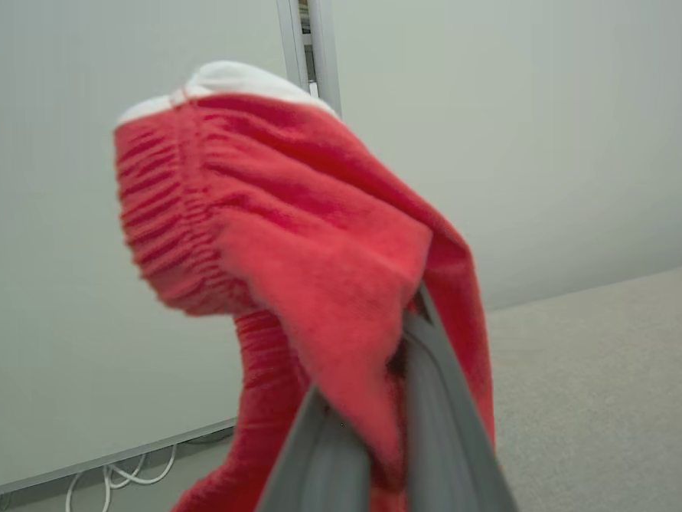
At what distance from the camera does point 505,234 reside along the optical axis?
76.5 cm

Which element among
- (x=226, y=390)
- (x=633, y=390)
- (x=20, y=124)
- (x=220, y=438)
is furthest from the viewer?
(x=220, y=438)

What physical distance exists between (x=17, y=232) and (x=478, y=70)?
755 mm

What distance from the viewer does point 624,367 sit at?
0.37 m

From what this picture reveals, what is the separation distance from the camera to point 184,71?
0.55 metres

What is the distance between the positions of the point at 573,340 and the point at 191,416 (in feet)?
2.27

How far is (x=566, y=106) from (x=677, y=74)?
0.30m

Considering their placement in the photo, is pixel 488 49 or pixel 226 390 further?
pixel 226 390

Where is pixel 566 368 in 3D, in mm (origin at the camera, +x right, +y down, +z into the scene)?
(249, 125, 384)

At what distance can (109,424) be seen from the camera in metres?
0.72

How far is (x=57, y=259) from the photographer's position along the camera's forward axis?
602 mm

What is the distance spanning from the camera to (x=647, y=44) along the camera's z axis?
2.127 ft

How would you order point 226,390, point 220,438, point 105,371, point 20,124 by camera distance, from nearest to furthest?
point 20,124 → point 105,371 → point 226,390 → point 220,438

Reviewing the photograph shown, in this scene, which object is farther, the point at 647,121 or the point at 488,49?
the point at 647,121

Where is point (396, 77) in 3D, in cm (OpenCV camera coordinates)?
(9.0, -29.6, 60.3)

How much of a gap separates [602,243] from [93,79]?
40.63 inches

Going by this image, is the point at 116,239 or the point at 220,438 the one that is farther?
the point at 220,438

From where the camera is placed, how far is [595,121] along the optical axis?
0.70 meters

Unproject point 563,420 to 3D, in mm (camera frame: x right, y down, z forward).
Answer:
(206, 154, 323)

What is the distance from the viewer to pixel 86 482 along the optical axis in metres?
0.78

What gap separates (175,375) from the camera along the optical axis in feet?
2.36

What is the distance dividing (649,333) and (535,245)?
0.40 metres

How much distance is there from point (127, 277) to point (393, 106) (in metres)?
0.51
